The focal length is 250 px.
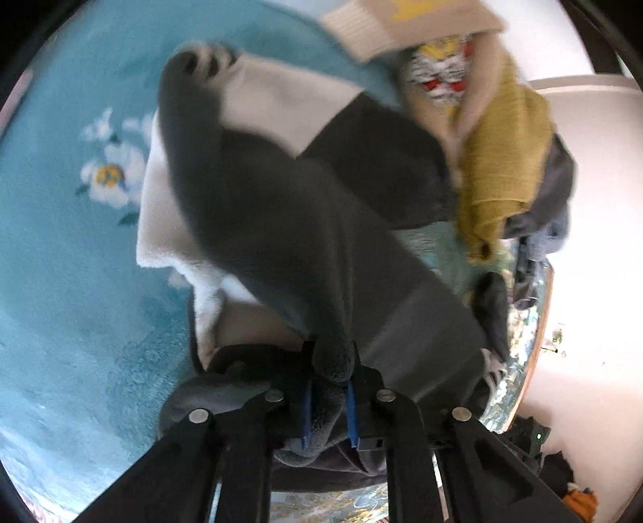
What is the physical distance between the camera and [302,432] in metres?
0.064

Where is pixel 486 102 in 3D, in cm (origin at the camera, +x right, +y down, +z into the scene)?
(20.4, -21.5, 19.9)

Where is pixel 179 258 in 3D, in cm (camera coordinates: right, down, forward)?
(-8.1, -0.9, 12.1)

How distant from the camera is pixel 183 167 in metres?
0.108

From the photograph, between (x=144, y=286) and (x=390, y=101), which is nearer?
(x=144, y=286)

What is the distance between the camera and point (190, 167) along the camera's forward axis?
0.358 feet

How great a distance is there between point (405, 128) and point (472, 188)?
0.121 meters

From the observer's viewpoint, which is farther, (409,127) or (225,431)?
(409,127)

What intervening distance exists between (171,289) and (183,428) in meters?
0.119

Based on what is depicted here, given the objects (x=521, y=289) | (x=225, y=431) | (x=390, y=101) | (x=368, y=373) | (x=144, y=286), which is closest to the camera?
(x=225, y=431)

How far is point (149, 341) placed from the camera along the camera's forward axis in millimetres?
142

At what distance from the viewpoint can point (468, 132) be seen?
0.230 metres

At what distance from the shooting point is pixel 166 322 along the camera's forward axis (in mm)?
148

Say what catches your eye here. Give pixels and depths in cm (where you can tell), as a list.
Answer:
- teal floral bedspread (72, 241)
- mustard-yellow knit (502, 161): 22.5 cm

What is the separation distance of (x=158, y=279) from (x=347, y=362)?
0.449 ft

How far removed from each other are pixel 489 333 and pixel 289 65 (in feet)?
1.423

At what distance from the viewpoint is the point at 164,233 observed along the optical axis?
0.384 feet

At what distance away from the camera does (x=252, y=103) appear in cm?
14.4
